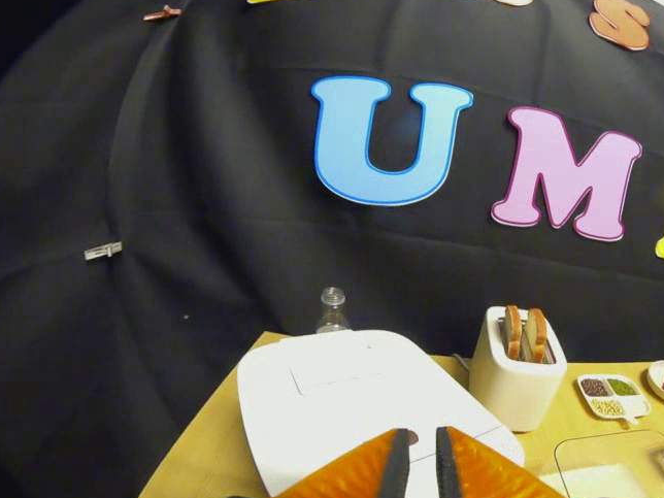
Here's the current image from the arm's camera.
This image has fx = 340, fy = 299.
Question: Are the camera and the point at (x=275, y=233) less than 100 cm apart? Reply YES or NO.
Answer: YES

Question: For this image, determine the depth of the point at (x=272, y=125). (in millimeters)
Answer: 669 mm

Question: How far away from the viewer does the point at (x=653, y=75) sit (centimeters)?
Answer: 39.1 cm

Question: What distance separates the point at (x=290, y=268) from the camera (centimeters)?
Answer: 71.8 cm

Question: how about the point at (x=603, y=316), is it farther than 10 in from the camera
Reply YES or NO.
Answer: YES

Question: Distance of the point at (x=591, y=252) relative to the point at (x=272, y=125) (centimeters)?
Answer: 78.9 cm

